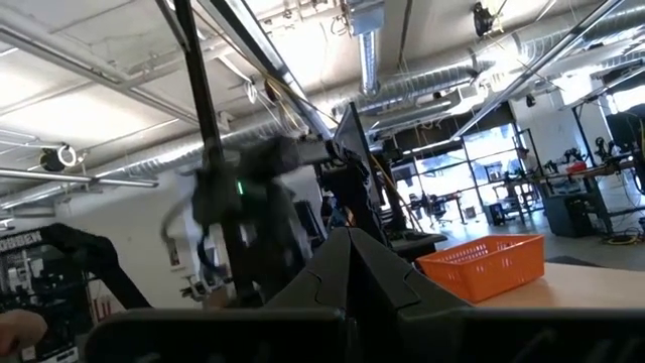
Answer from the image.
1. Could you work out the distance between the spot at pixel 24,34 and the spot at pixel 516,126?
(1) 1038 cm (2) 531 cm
2
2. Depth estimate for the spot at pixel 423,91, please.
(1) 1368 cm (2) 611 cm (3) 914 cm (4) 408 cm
4
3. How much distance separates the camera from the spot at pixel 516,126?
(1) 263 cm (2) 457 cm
2
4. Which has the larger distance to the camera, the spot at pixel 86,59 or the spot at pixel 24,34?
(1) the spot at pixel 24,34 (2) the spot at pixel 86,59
2
